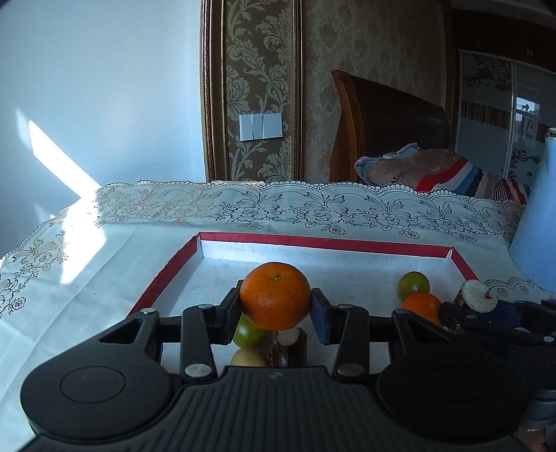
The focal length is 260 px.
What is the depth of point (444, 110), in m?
1.93
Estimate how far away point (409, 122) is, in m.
1.40
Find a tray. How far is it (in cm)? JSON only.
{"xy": [356, 272], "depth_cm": 28.0}
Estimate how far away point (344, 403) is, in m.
0.05
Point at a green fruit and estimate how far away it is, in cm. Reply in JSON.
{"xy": [414, 281], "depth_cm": 22.0}
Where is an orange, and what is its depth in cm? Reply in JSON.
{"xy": [275, 294], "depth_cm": 13.1}
